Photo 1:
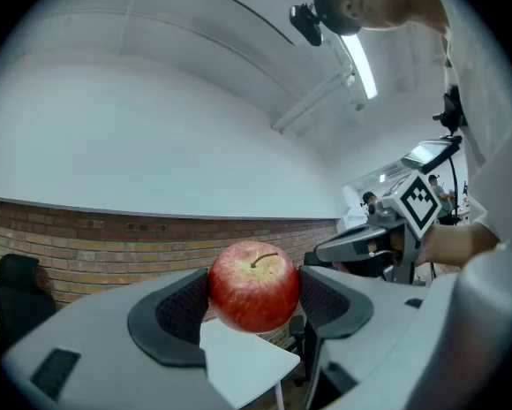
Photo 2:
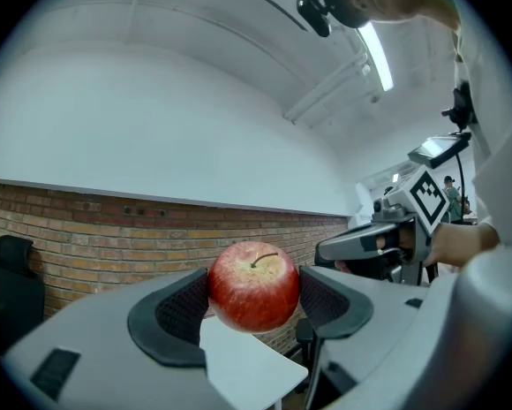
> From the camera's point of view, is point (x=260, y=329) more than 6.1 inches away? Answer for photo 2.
nope
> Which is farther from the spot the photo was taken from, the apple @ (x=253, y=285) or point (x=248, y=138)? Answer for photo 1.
That's point (x=248, y=138).
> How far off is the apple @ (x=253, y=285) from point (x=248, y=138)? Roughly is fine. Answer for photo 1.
The distance is about 57 inches.
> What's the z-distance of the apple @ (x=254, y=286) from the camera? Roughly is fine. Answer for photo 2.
Estimated at 3 inches.
